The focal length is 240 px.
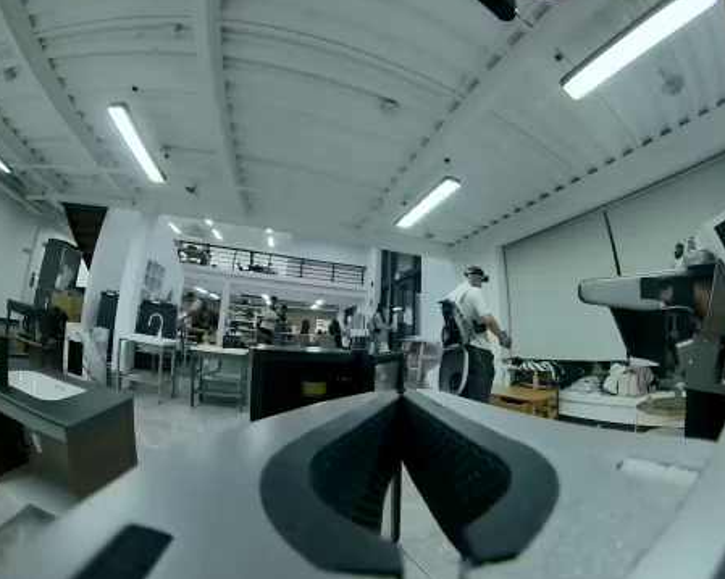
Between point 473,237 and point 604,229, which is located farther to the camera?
point 473,237

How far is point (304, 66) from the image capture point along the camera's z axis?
1.323m

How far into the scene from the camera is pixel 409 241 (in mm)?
4115

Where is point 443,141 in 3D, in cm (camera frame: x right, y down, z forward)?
(66.2, -127.2, 177.1)

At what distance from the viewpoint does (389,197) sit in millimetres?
2923

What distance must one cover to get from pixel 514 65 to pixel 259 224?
3.710 metres

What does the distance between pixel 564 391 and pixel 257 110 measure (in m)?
4.185

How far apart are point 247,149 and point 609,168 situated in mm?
3926

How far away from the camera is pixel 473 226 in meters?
3.525

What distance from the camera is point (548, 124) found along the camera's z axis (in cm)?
142.9

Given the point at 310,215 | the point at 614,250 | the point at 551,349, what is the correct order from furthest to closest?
the point at 310,215 → the point at 551,349 → the point at 614,250

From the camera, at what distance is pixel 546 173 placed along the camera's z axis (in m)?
2.043

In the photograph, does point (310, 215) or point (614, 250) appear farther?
point (310, 215)

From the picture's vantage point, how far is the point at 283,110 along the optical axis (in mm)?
1745

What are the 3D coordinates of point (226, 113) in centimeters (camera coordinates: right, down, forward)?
(-123.9, -148.0, 171.4)

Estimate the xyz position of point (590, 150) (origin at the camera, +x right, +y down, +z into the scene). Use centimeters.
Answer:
(222.5, -135.9, 154.3)

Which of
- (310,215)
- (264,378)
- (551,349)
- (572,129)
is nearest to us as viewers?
(264,378)

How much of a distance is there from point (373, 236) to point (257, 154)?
221.2 centimetres

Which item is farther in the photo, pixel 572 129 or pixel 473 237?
pixel 473 237

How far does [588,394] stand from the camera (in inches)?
71.87

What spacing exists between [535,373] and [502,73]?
2908 millimetres

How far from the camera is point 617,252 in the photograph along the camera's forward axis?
1.780m

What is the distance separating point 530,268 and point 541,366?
4.550 ft
